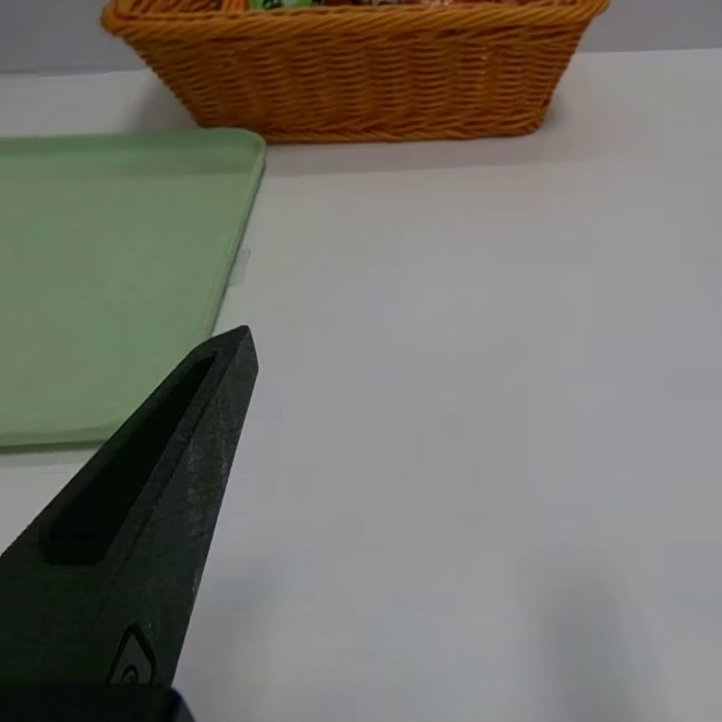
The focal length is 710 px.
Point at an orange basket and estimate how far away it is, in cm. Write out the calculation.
Location: (352, 72)
Endpoints: (146, 63), (567, 63)
Apparent size = 567 - 146 = 421 px
True size ≈ 24.3 cm
Distance = focal length * true size / apparent size = 710 * 24.3 / 421 = 41.0 cm
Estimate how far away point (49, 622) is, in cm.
6.5
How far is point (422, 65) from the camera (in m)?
0.409
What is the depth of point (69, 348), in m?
0.303
